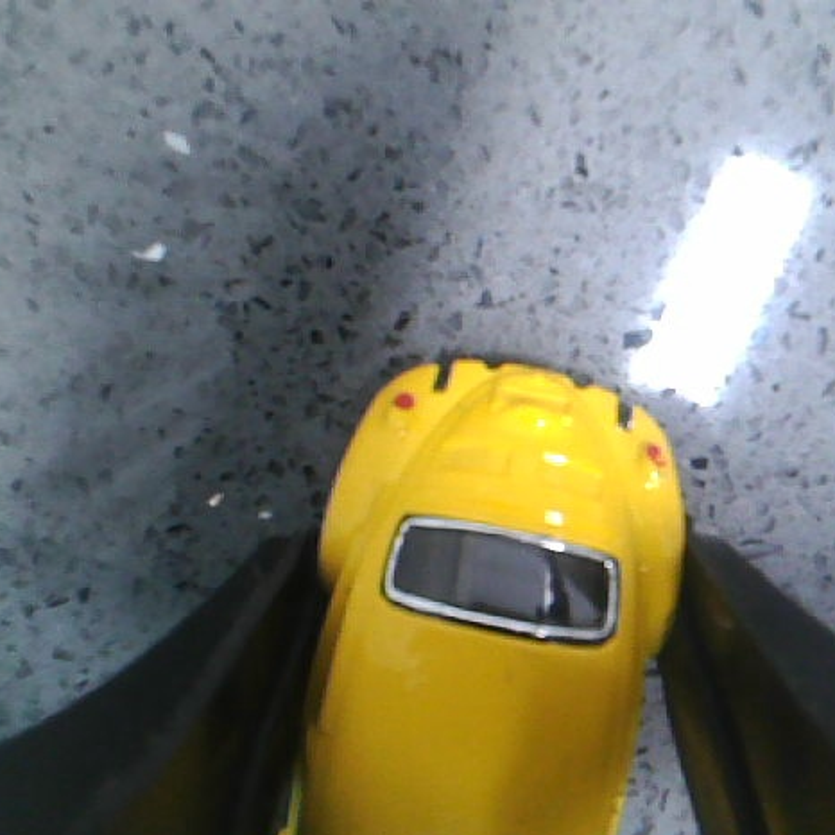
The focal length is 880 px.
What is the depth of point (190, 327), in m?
0.13
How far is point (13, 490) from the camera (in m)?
0.13
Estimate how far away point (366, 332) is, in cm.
12.9
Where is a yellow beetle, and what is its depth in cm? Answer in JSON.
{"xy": [506, 533], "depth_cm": 9.7}
